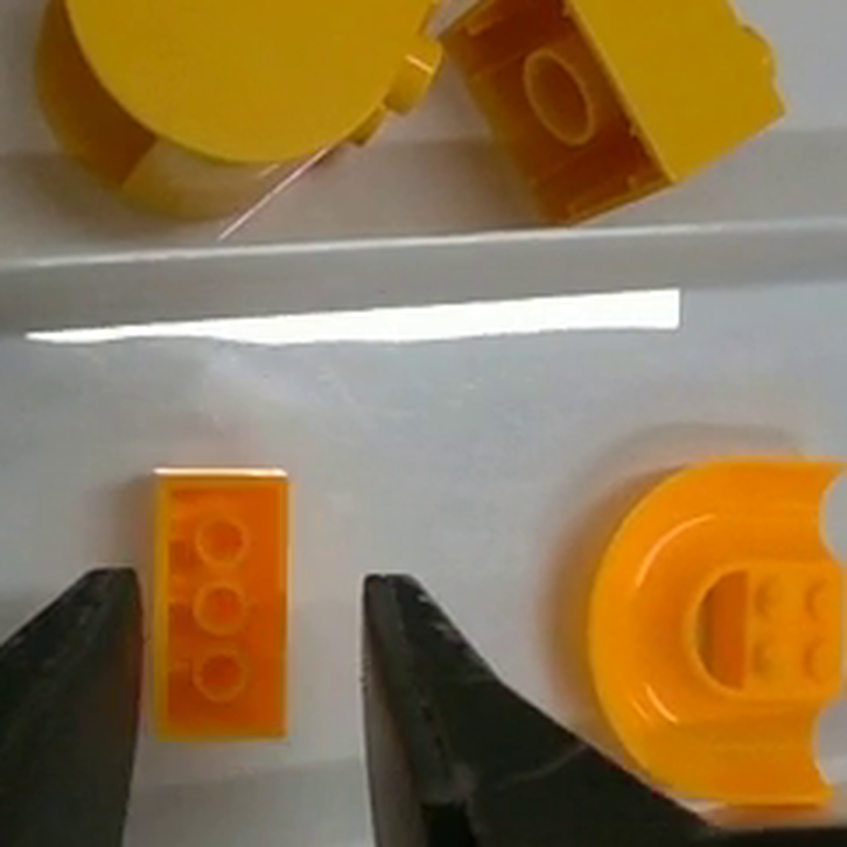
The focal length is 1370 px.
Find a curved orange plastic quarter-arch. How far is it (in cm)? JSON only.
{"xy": [715, 610], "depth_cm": 18.8}
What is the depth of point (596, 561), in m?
0.19
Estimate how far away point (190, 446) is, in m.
0.17
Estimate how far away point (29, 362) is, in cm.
17.0
